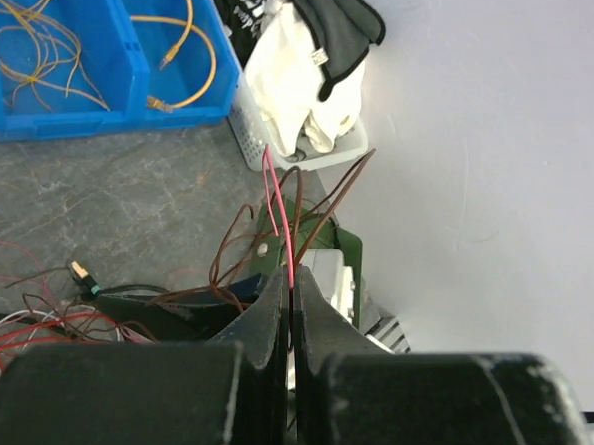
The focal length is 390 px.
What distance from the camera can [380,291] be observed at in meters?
0.829

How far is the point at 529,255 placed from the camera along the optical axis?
24.42 inches

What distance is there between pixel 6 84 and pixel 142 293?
0.290 m

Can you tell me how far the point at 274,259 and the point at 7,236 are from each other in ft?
1.052

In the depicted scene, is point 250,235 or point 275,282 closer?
point 275,282

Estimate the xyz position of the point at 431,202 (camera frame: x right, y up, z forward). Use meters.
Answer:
(0.242, 0.036, 0.706)

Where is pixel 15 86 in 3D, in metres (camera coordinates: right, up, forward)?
(-0.332, 0.160, 0.457)

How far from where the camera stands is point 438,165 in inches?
26.72

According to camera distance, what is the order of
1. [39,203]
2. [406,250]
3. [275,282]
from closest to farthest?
[275,282] → [39,203] → [406,250]

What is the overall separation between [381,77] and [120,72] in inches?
17.41

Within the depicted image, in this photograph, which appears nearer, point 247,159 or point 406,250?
point 247,159

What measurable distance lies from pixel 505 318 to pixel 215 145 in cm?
57.5

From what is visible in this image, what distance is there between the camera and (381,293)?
828 mm

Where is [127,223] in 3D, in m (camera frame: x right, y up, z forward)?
(-0.220, -0.001, 0.507)

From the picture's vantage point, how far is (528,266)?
0.626 meters

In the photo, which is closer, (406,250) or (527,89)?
(527,89)

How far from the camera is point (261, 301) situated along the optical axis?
0.105 meters

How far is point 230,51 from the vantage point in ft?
1.856

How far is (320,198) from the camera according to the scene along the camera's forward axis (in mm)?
780

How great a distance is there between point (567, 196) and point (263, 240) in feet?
1.492

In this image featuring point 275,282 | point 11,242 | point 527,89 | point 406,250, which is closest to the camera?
point 275,282

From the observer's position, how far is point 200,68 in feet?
1.929

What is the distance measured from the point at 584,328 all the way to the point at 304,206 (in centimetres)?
49.4
